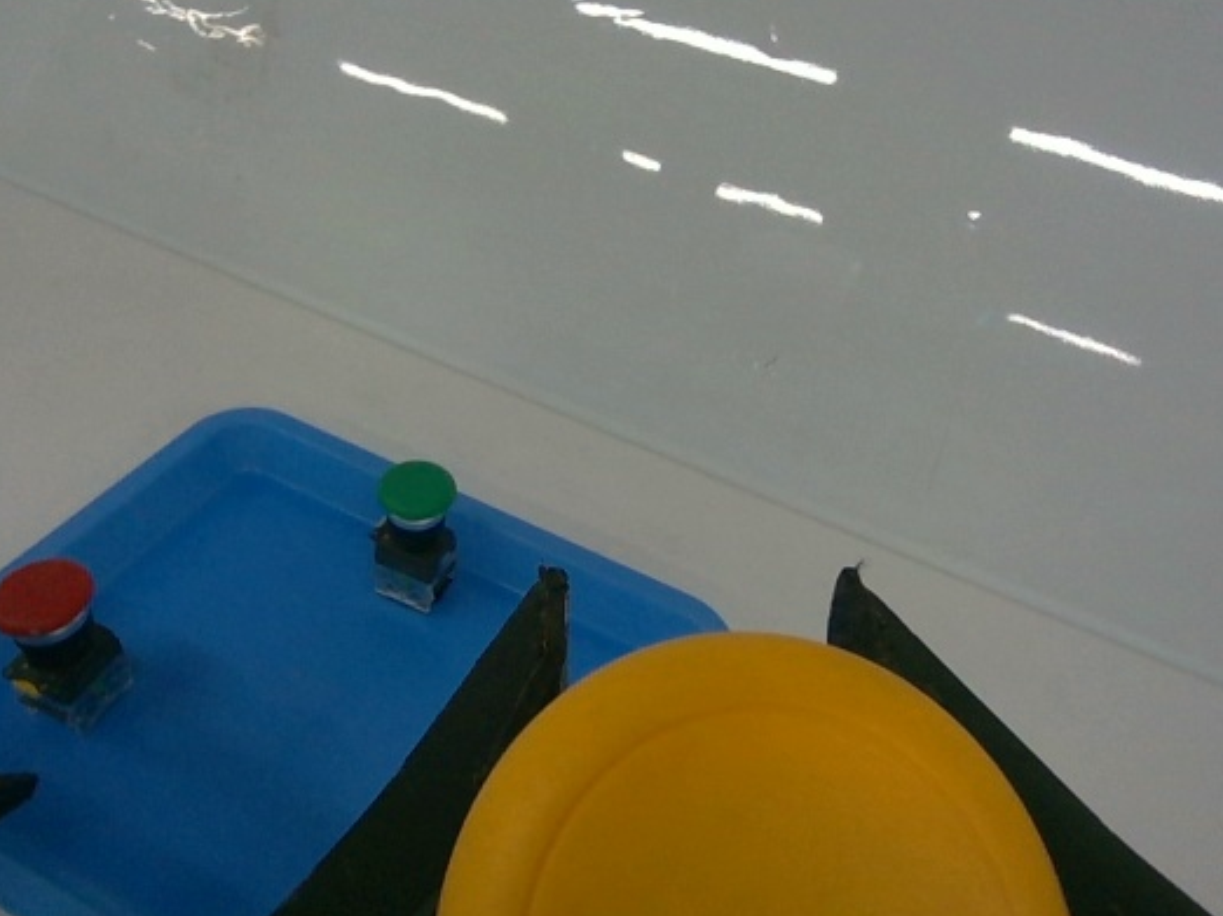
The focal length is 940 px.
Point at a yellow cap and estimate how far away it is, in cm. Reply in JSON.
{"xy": [729, 785], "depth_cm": 6.3}
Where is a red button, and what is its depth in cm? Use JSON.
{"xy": [43, 598], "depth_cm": 37.1}
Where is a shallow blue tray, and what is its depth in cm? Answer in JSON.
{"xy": [289, 687], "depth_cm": 43.8}
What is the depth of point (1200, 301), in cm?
52.4
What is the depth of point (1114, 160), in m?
0.521
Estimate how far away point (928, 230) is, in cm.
55.7
